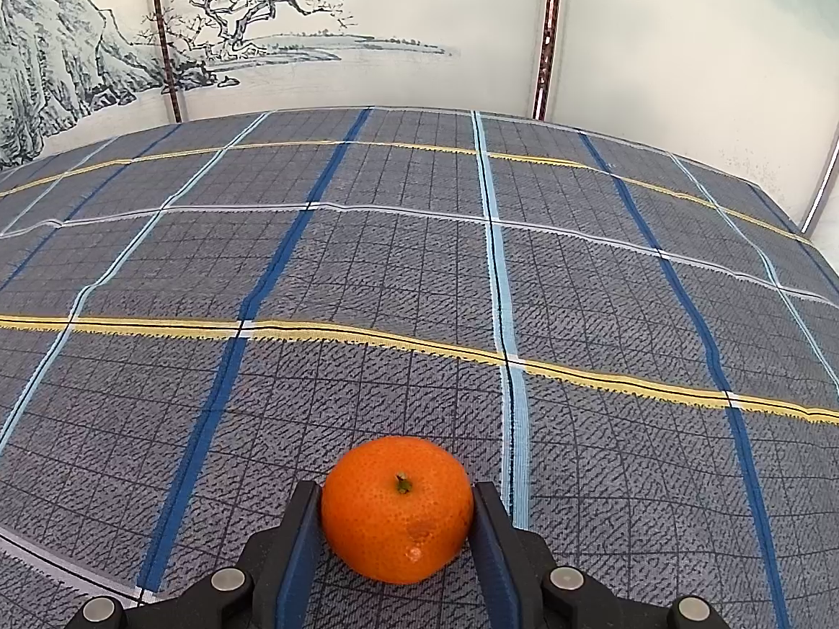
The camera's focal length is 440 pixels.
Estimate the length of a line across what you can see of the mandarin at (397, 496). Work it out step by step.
Real size ≈ 3.7 cm
Edges: (389, 583), (404, 436)
Apparent size = √((404 − 389)² + (583 − 436)²) = 148 px
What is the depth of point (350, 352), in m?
0.17
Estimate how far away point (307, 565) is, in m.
0.09
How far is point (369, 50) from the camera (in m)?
0.42
